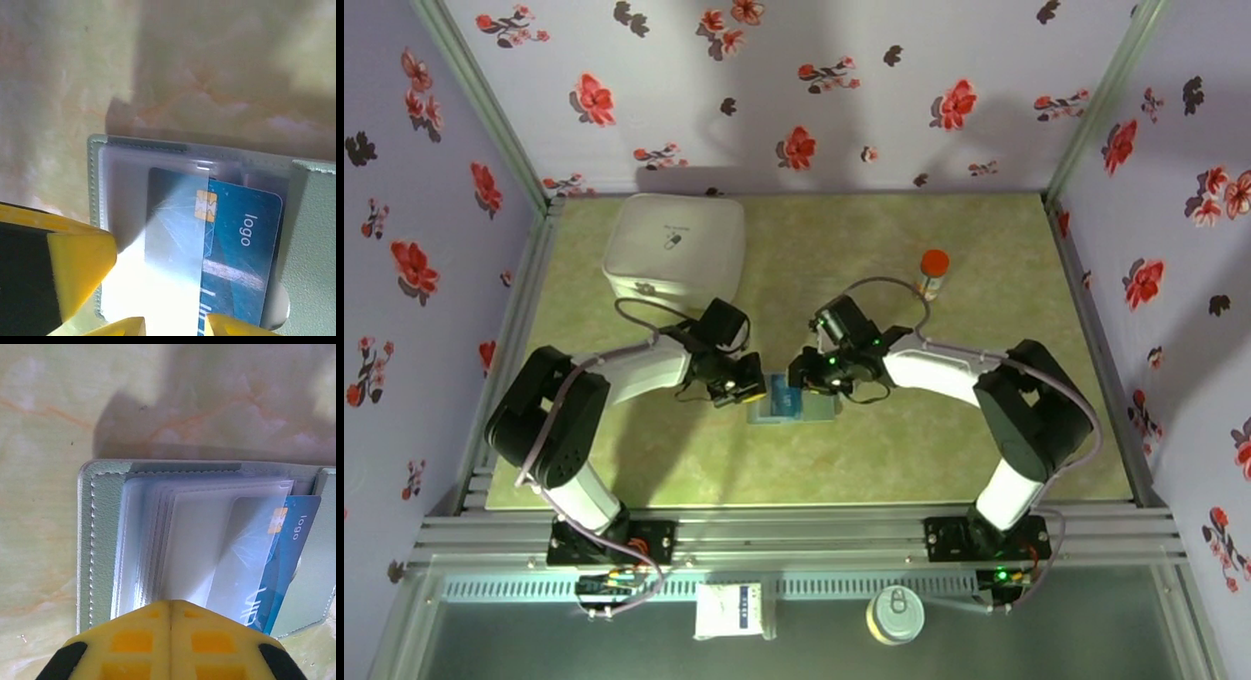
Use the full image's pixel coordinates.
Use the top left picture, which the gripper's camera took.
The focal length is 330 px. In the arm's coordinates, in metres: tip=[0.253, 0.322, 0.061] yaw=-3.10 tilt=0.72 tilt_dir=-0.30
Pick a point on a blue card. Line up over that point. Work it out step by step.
Blue card: pixel (242, 244)
Spot straight below the gripper: (239, 283)
Error right in the picture ≈ 0.001 m
Error up in the picture ≈ 0.015 m
Picture right, in the arm's axes = (cos(yaw), sin(yaw)) = (cos(-3.10), sin(-3.10)) = (-0.999, -0.042)
Picture up, in the arm's axes = (-sin(yaw), cos(yaw)) = (0.042, -0.999)
Move = error right * picture right + error up * picture up = 0.001 * (-0.999, -0.042) + 0.015 * (0.042, -0.999) = (0.000, -0.015) m
Goal = tip + move = (0.253, 0.322) + (0.000, -0.015) = (0.253, 0.307) m
Length of the move = sqrt(0.000^2 + (-0.015)^2) = 0.015 m
Lined up before moving (within 0.02 m)? 0.015 < 0.02, so yes
